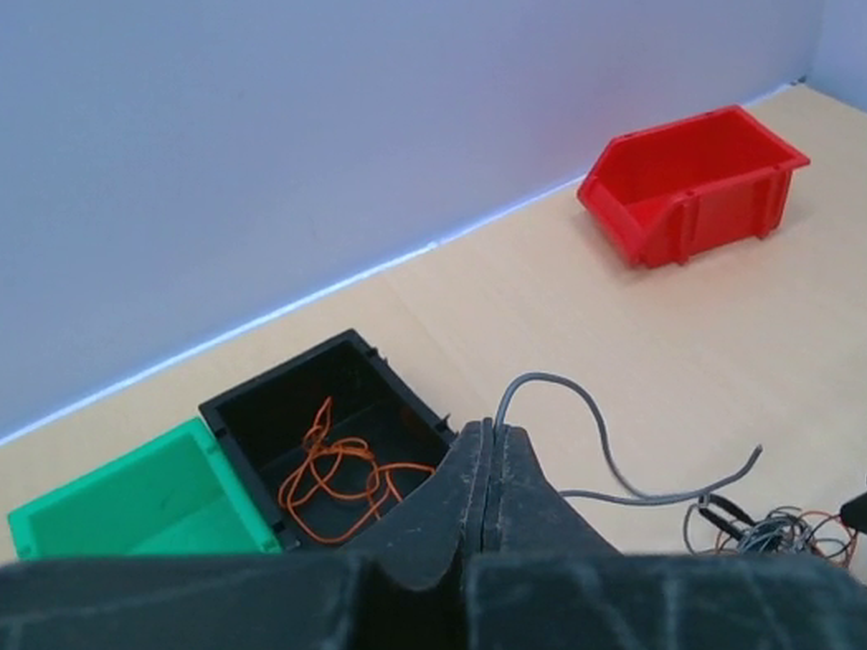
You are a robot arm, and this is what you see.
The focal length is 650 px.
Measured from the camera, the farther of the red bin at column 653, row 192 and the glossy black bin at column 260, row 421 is the red bin.
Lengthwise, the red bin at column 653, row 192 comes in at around 0.196 m.
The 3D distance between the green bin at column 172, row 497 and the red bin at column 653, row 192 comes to 0.522 m.
